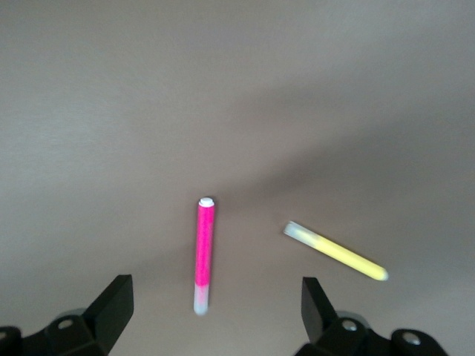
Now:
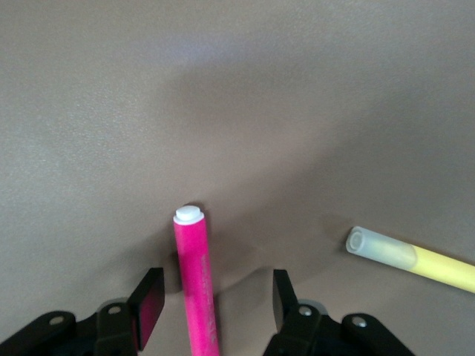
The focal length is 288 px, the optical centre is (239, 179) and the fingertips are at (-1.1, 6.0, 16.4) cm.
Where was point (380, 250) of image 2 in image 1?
[300, 235]
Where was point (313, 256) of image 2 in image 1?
[266, 233]
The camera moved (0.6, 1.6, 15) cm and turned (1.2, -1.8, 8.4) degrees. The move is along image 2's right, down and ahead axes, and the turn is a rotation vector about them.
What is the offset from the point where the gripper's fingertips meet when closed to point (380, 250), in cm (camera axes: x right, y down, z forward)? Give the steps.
Same point in image 1: (300, 235)
Lens distortion: small
Without the rotation = (300, 235) rotated by (-1.2, 1.8, -8.4) degrees = (318, 231)
Parallax in x = 318 - 380 = -62 px
Pixels from centre = 318 - 239 = 79 px
Depth = (focal length * move right - pixels from centre * move ahead) / parallax = (288 * 0.6 - 79 * 15) / (-62) = (172.8 - 1185) / (-62) = -1012.2 / (-62) = 16.3 cm
Right of the camera = (x - centre x) * depth / focal length = (380 - 239) * 16.3 / 288 = 8.0 cm
Down from the camera = (y - centre y) * depth / focal length = (250 - 179) * 16.3 / 288 = 4.0 cm
From the fingertips = (right, down, depth) - fingertips = (8.0, 4.0, 16.3) - (-1.1, 6.0, 16.4) = (9.1, -2.0, -0.1) cm
Between the fingers? no
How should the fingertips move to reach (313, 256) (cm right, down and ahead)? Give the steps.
Same point in image 1: (266, 233)
Lens distortion: small
Without the rotation = (266, 233) rotated by (-1.2, 1.8, -8.4) degrees = (283, 234)
Parallax in x = 283 - 313 = -30 px
Pixels from centre = 283 - 239 = 44 px
Depth = (focal length * move right - pixels from centre * move ahead) / parallax = (288 * 0.6 - 44 * 15) / (-30) = (172.8 - 660) / (-30) = -487.2 / (-30) = 16.2 cm
Right of the camera = (x - centre x) * depth / focal length = (313 - 239) * 16.2 / 288 = 4.2 cm
Down from the camera = (y - centre y) * depth / focal length = (256 - 179) * 16.2 / 288 = 4.3 cm
From the fingertips = (right, down, depth) - fingertips = (4.2, 4.3, 16.2) - (-1.1, 6.0, 16.4) = (5.3, -1.7, -0.2) cm
Between the fingers? no
